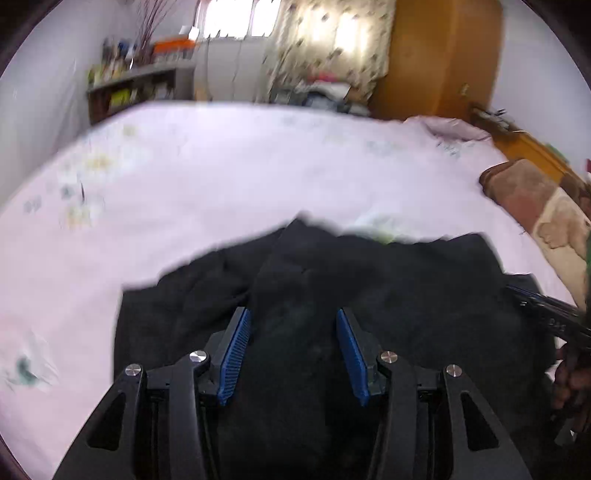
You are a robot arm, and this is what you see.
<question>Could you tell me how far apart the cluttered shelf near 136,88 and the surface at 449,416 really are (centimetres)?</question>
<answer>172.1</answer>
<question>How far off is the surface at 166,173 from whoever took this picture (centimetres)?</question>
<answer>29.5</answer>
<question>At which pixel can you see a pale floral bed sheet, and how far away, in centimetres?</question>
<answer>258,166, 36.3 cm</answer>
